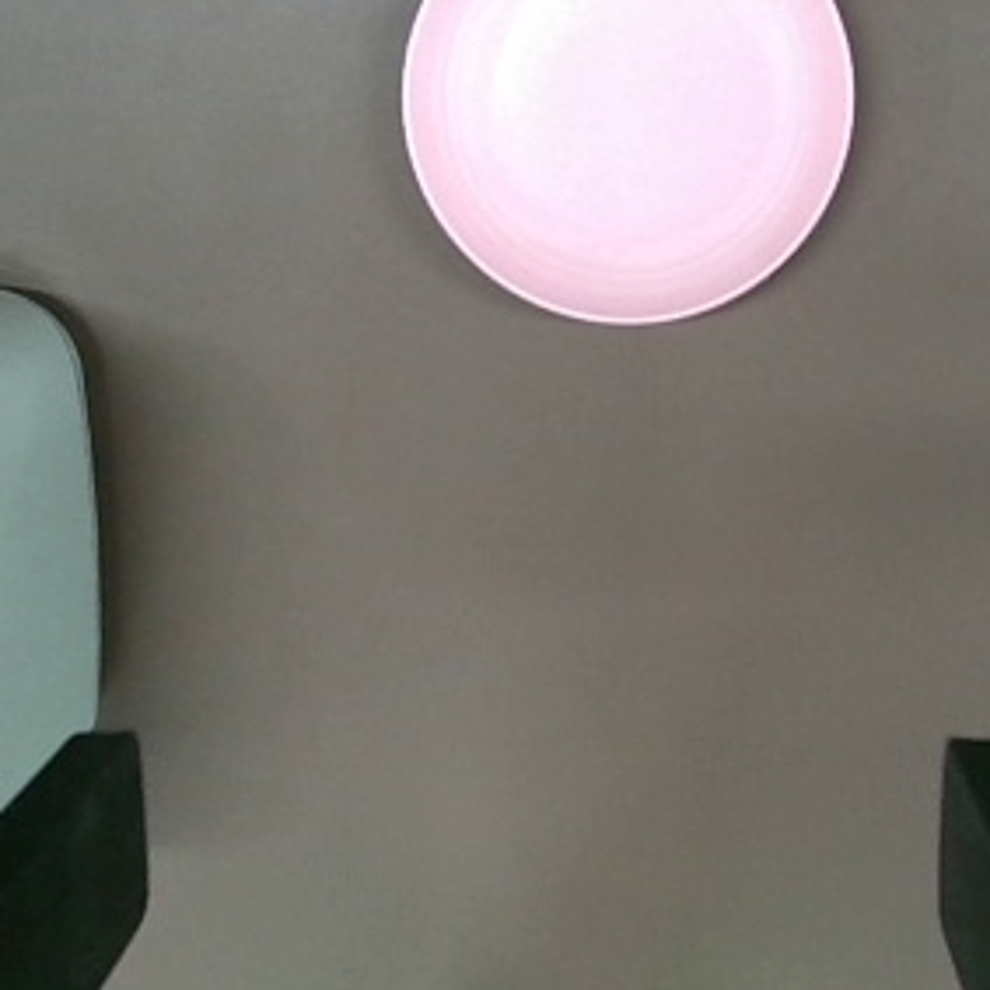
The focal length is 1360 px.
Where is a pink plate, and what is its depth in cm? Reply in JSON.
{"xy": [627, 57], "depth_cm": 61.5}
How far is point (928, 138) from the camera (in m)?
0.62
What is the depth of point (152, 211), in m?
0.64
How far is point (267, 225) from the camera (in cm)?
64.1
